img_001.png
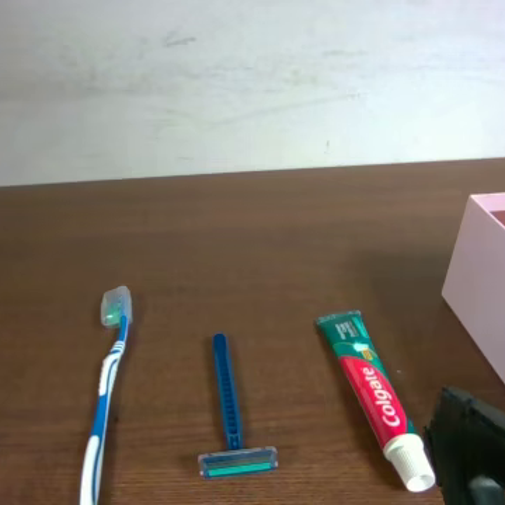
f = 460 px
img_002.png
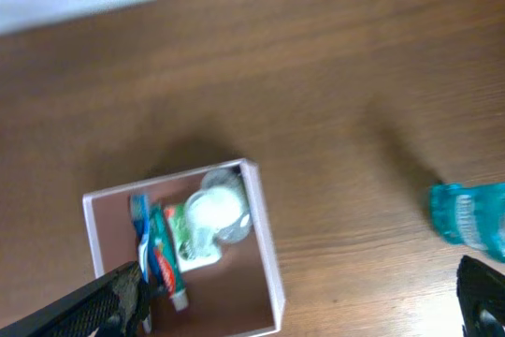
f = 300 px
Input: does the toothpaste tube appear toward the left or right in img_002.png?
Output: left
